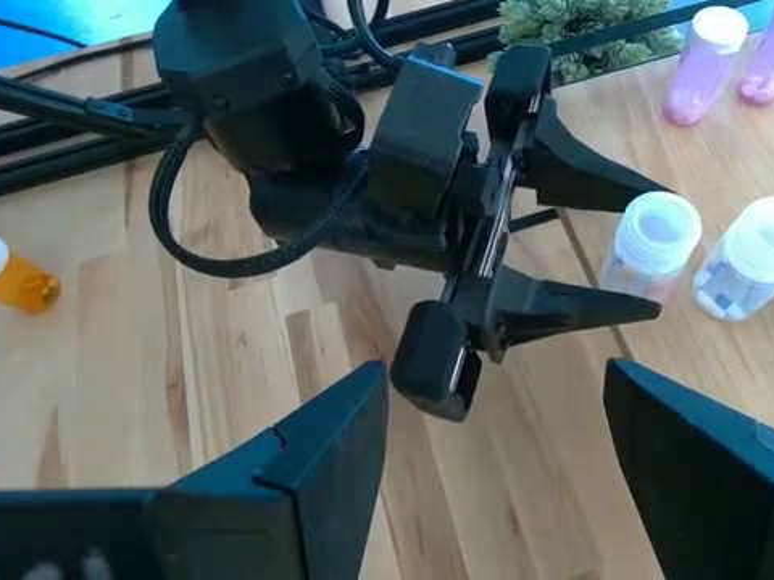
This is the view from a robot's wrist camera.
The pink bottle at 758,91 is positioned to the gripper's right.
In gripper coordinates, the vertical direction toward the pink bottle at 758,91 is up.
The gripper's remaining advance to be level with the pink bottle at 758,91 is 232mm.
